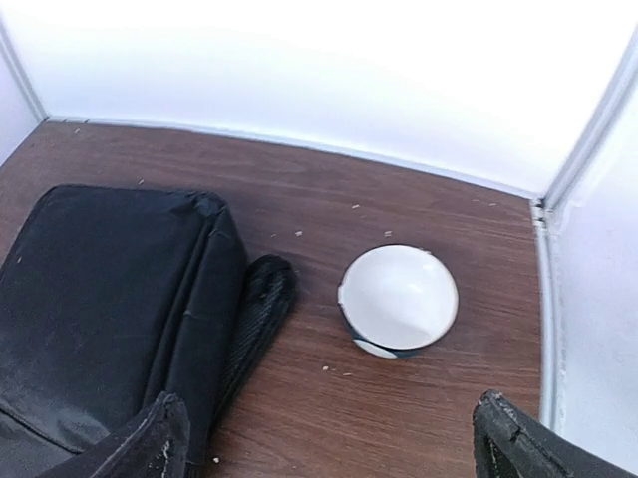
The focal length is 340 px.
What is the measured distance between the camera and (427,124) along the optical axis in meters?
0.461

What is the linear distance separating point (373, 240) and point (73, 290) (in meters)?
0.347

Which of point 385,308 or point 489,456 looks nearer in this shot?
point 489,456

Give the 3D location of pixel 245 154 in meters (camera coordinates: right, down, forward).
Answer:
(-0.125, -0.131, 0.521)

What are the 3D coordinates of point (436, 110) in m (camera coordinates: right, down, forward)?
(0.158, -0.179, 0.437)

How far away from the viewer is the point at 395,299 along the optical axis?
1.011 ft

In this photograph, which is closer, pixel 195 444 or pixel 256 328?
pixel 195 444

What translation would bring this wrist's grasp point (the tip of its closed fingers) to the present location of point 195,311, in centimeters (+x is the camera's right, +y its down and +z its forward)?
(-11.5, 1.1, 18.9)

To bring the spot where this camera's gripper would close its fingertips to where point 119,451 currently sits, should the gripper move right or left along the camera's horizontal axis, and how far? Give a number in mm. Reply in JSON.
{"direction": "left", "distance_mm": 49}

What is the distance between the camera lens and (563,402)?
11.47 inches

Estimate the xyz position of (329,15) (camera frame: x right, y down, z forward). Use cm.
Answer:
(0.7, -28.3, 36.9)

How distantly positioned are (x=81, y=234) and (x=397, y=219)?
15.32 inches

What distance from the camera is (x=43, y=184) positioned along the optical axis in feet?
1.643

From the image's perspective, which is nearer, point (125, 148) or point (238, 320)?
point (238, 320)

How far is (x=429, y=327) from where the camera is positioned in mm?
291

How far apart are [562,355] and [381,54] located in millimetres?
452

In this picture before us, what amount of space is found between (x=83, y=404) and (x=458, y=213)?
0.486 metres

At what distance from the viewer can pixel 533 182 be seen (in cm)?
47.3

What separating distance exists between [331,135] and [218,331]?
354 mm

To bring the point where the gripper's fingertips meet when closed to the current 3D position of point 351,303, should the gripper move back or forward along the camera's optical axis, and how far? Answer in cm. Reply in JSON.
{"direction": "forward", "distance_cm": 21.4}

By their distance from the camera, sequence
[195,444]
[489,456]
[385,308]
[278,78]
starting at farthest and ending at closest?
[278,78]
[385,308]
[195,444]
[489,456]

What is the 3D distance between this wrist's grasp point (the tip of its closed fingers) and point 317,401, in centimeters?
24.4

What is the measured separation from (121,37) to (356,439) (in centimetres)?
68.9

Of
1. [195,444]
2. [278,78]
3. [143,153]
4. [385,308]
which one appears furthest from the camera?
[143,153]

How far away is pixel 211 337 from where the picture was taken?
288 mm

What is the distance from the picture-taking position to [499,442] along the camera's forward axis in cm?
7.3

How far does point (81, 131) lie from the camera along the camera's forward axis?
1.953ft
